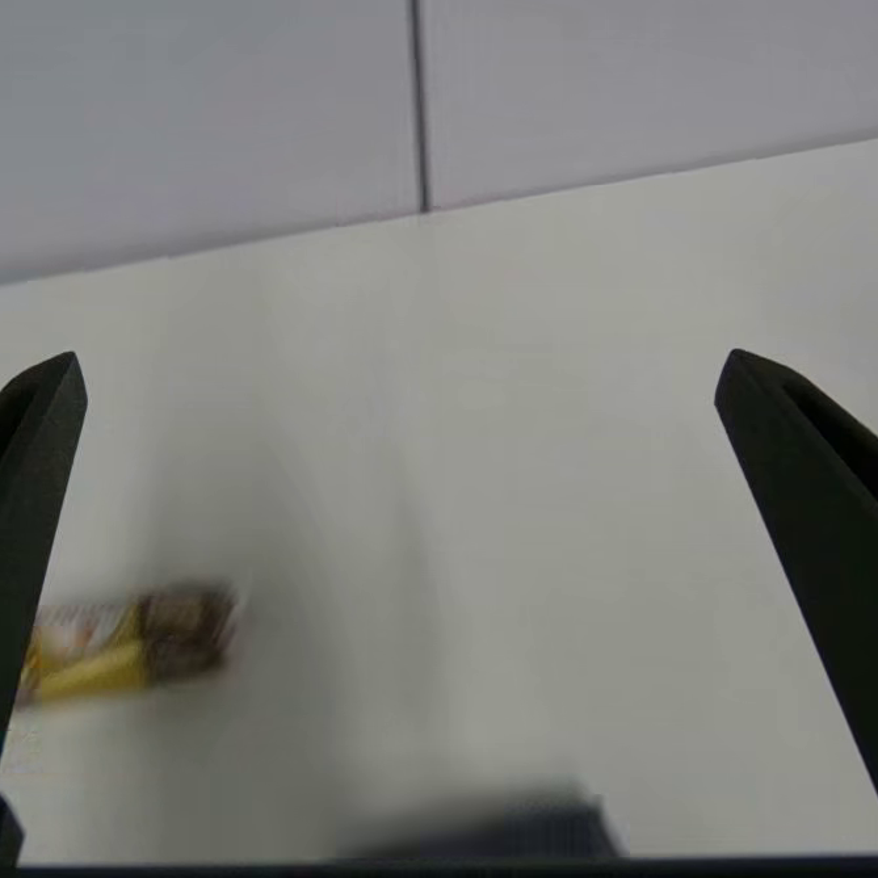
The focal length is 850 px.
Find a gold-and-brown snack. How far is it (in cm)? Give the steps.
Pixel: (127, 641)
Edges: (116, 603), (133, 691)
Apparent span = sqrt((133 - 116)^2 + (691 - 603)^2) = 90 px
Physical span: about 3.7 cm
Depth = focal length * physical span / apparent span = 850 * 3.7 / 90 = 34.9 cm
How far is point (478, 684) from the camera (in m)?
0.34
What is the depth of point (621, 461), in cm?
40.2
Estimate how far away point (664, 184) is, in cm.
54.2
